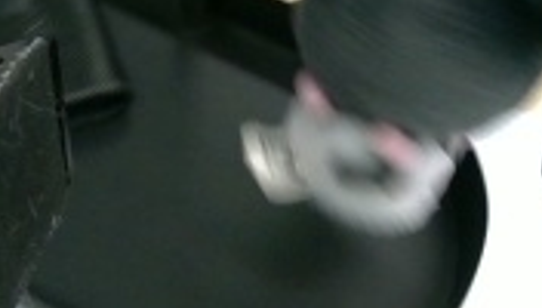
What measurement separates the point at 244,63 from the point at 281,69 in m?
0.016

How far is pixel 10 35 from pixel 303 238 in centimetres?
14.2

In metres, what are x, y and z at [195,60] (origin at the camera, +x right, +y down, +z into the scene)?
(-0.033, -0.041, 0.289)

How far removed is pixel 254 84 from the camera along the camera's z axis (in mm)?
286

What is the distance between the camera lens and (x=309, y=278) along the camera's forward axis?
243mm

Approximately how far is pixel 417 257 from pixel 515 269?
1.53 inches

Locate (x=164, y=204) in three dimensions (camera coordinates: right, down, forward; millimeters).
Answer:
(-40, 19, 252)

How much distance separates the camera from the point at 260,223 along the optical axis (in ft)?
0.830

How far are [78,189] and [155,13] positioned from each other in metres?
0.093

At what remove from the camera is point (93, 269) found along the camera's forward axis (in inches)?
9.31

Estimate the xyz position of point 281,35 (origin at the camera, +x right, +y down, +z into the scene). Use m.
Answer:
(0.005, -0.052, 0.289)

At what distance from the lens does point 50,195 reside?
101 millimetres

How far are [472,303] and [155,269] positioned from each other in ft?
0.374

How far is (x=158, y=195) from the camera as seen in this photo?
254 millimetres

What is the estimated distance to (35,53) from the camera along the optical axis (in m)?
0.095

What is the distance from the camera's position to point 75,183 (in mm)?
253

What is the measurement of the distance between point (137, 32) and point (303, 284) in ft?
0.440

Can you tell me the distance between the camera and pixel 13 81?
8.8cm
